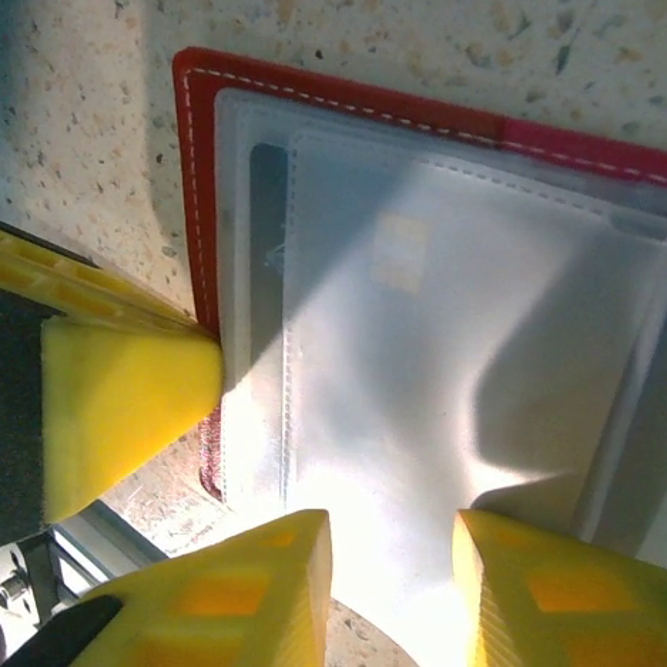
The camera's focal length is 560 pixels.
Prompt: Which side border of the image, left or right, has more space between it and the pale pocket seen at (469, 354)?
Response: Left

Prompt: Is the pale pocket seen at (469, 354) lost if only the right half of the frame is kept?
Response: No

